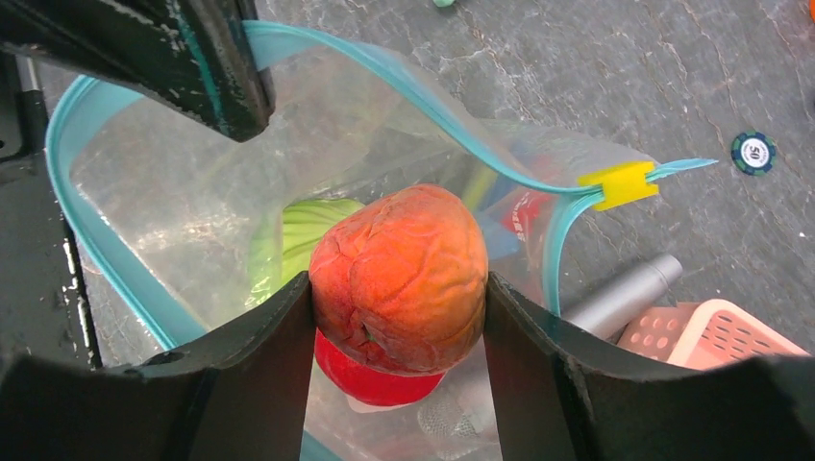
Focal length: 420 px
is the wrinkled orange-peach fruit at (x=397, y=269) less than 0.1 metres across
yes
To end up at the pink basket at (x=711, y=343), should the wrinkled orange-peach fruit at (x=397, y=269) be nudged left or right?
right
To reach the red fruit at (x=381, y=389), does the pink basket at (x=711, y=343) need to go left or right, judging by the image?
left
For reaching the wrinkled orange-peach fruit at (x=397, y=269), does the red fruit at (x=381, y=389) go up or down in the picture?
up
